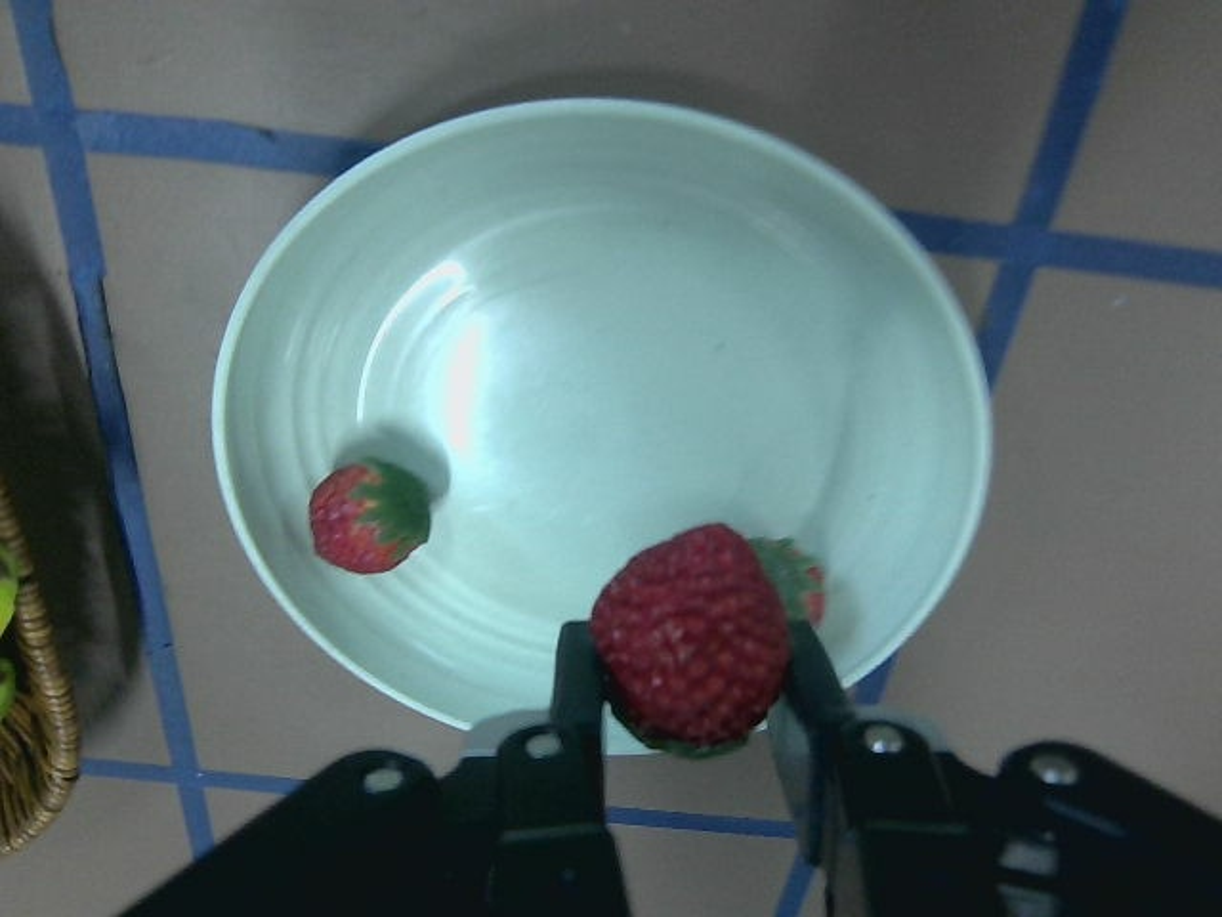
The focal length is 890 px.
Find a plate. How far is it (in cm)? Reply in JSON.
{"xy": [631, 323], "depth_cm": 23.0}
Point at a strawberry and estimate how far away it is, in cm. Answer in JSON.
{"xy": [371, 505], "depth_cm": 23.3}
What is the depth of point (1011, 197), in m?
0.217
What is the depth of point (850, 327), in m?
0.224
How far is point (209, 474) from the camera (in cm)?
26.0
